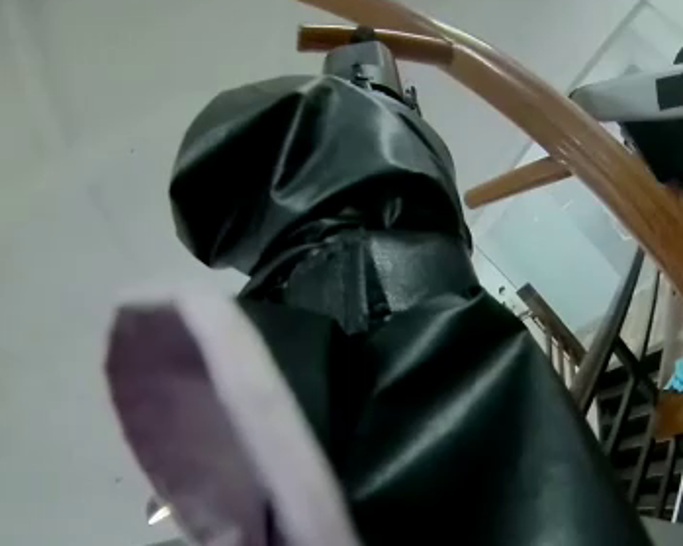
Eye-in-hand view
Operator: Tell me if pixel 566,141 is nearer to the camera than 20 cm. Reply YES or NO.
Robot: YES
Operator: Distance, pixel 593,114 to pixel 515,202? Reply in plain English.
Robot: Best guess: 458.3 cm.
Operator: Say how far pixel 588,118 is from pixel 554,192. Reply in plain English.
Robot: Close to 444.4 cm.
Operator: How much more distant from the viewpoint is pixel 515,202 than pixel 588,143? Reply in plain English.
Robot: About 381.9 cm further away.
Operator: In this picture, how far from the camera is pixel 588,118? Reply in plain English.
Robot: I'd estimate 12.6 cm.
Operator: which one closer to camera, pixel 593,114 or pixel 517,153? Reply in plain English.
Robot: Pretty sure it's pixel 593,114.
